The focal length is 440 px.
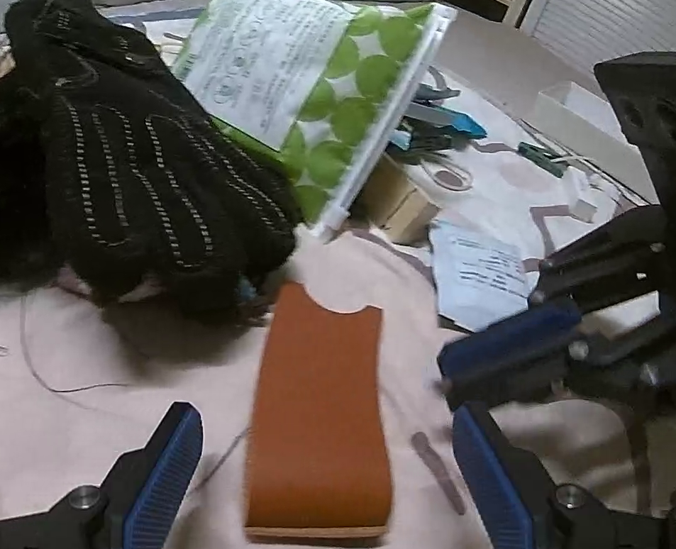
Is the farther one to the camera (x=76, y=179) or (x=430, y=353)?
(x=430, y=353)

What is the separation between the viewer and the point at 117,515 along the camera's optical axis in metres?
0.06

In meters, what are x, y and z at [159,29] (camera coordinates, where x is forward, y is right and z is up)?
(0.375, -0.182, 0.258)

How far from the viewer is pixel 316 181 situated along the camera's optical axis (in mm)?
227

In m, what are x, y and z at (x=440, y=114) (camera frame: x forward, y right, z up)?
(0.306, 0.077, 0.120)

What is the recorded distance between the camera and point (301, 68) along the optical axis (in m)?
0.21

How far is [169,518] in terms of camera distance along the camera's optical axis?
0.259ft

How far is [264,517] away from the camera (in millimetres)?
110

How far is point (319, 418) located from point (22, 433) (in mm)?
106

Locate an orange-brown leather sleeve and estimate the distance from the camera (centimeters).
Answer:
(320,412), 13.5 centimeters

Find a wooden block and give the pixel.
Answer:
(401, 204)

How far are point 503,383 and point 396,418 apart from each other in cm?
4.5

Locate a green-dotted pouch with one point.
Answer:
[320, 87]

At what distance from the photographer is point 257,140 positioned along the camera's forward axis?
227mm

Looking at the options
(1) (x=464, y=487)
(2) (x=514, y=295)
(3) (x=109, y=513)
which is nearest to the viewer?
(3) (x=109, y=513)

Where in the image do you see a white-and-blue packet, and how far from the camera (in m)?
[484, 264], 0.237 m

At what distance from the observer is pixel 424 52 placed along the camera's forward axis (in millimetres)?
209

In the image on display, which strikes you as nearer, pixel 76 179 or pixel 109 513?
pixel 109 513

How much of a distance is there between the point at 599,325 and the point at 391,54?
0.20m

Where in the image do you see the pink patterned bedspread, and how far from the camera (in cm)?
(79, 398), 13.2 cm

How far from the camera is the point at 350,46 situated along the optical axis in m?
0.20

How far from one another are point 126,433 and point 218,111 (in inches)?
7.45
